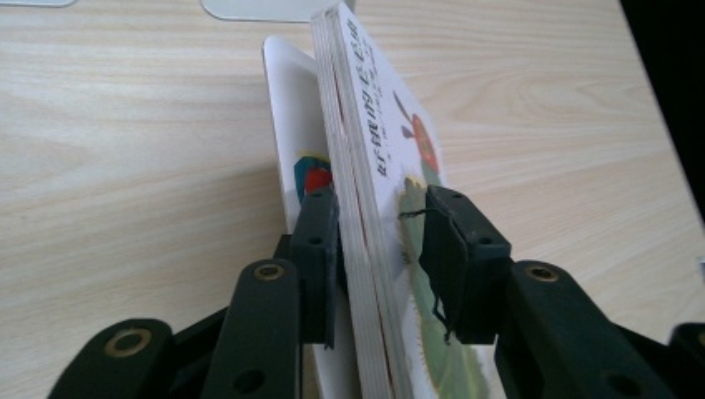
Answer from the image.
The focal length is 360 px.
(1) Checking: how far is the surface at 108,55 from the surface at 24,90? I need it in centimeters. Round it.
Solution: 3 centimeters or so.
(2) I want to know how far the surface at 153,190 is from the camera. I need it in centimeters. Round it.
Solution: About 15 centimeters.
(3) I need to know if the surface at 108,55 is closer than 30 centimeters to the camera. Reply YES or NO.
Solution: YES
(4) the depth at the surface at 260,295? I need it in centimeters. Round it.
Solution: 6 centimeters or so.
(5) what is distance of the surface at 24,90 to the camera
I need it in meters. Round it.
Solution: The surface at 24,90 sits about 0.13 meters away.
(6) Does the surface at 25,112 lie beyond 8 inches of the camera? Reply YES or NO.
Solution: NO
